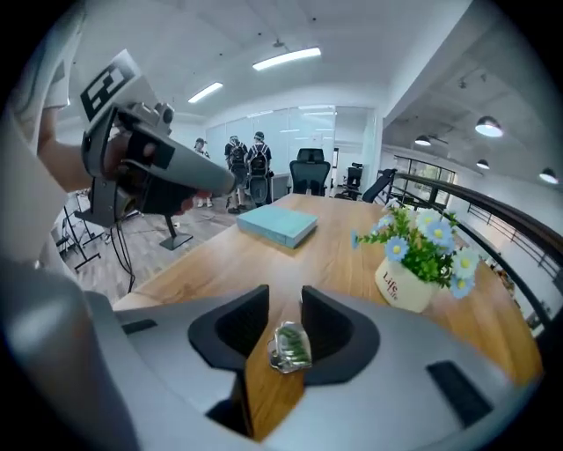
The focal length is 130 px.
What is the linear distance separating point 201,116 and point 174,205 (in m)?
6.226

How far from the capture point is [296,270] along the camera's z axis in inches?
10.80

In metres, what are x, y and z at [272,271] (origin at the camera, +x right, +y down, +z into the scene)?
(-0.024, 0.106, 0.273)

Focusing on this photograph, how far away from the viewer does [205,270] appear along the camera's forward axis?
0.267m

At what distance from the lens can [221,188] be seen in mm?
119

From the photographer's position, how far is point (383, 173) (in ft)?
5.487

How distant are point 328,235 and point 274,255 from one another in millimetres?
185

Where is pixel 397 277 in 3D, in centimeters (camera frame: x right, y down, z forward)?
(18.7, 9.1, 16.9)

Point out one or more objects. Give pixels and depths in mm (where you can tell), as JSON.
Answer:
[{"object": "teal book", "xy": [277, 225], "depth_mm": 398}, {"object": "flower pot", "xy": [409, 284]}]

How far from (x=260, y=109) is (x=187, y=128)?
9.449ft

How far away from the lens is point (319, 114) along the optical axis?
2480mm

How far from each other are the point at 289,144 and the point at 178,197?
3530 millimetres

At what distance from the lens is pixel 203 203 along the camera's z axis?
3.343 m

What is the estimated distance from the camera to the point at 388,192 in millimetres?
1893

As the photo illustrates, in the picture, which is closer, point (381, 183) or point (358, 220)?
point (358, 220)

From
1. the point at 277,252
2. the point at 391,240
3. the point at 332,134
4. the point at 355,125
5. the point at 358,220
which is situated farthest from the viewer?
the point at 355,125

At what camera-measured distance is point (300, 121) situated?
8.992 ft

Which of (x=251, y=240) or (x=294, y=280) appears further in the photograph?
(x=251, y=240)
